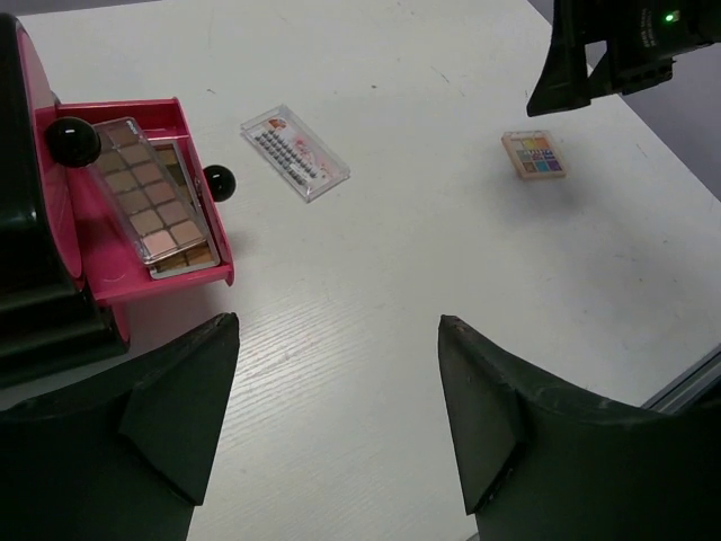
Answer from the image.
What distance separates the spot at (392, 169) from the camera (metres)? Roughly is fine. 0.52
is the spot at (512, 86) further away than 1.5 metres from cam no
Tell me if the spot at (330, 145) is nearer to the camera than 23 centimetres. no
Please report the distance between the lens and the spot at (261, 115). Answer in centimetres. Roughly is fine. 51
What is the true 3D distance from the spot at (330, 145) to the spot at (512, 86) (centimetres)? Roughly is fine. 31
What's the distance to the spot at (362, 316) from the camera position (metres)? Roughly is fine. 0.43
